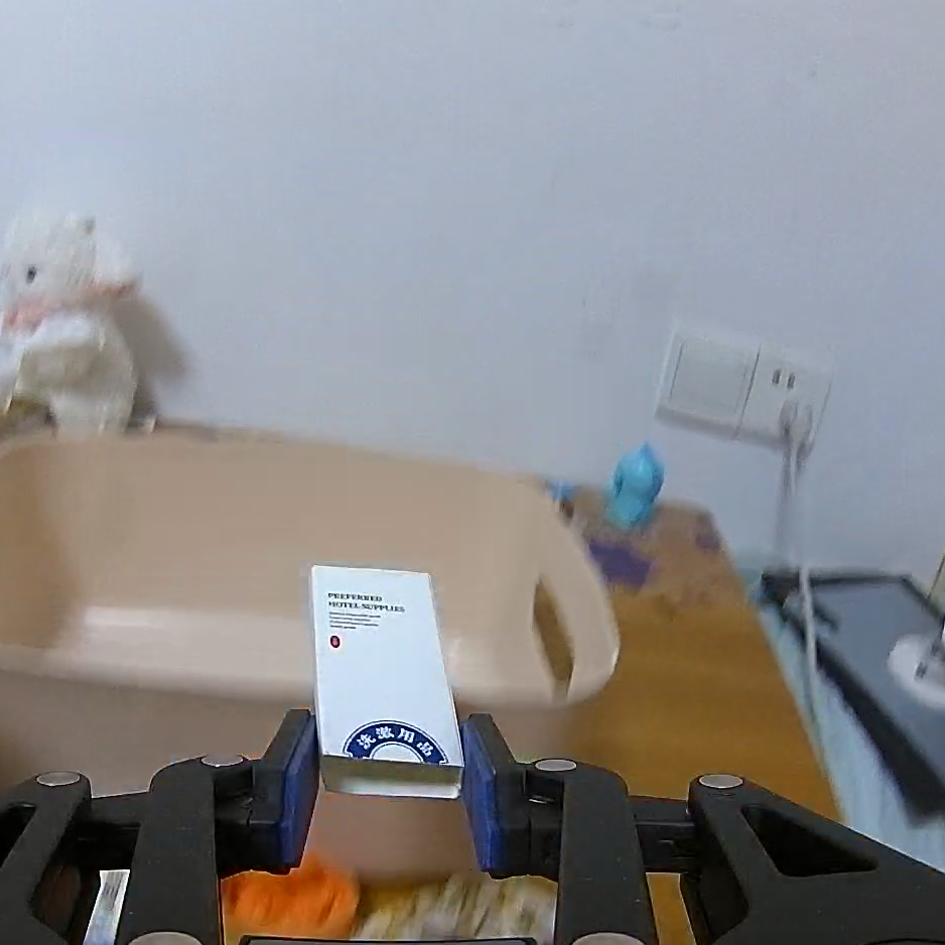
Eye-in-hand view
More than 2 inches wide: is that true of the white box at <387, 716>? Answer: Nope
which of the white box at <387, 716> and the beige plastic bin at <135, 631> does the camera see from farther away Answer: The beige plastic bin is the more distant one.
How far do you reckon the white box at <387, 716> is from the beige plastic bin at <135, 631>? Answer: ~340 millimeters
